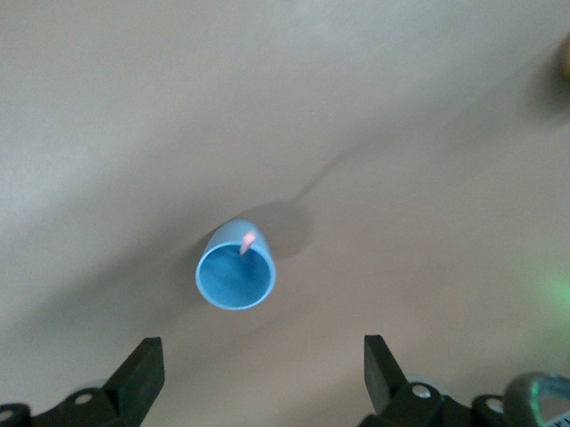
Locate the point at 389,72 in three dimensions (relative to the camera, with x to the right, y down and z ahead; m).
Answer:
(0.120, -0.167, 0.401)

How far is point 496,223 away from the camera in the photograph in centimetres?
48.1

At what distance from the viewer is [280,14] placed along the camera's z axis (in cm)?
36.9

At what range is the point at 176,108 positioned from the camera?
1.272ft

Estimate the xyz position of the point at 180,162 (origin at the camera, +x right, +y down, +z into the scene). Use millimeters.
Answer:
(-126, -62, 407)

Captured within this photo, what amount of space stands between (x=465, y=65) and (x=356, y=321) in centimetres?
36.8

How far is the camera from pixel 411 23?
1.267ft

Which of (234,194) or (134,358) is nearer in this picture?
(134,358)

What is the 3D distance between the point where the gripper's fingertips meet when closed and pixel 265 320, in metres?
0.339

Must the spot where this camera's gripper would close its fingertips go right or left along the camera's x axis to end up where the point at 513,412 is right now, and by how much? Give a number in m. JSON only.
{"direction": "right", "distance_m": 0.072}

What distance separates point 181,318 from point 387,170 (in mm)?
340

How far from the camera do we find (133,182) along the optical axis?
0.407 metres

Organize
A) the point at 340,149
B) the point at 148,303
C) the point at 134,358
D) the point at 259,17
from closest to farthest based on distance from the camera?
the point at 134,358
the point at 259,17
the point at 340,149
the point at 148,303

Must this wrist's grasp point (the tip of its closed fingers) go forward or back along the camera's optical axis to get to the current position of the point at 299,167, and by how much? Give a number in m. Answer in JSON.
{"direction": "forward", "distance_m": 0.261}

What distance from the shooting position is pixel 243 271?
0.427 m

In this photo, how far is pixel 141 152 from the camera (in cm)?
39.8

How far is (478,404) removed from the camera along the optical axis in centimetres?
9.6

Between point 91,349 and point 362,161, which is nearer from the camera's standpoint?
point 362,161

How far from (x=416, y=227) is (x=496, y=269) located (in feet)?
0.500

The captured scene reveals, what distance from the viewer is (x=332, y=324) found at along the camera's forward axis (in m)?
0.505

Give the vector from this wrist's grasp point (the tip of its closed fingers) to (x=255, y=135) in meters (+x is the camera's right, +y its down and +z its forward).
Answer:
(-0.027, -0.153, 0.243)

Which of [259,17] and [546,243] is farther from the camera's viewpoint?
[546,243]

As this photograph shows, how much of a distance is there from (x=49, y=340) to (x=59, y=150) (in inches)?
10.25

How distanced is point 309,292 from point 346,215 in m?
0.121

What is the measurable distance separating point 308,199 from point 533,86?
1.027 ft

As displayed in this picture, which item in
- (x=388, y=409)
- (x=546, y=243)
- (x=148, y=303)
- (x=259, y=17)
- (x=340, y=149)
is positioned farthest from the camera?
(x=546, y=243)

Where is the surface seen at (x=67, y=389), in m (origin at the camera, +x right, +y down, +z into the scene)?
(-0.314, 0.249, 0.487)
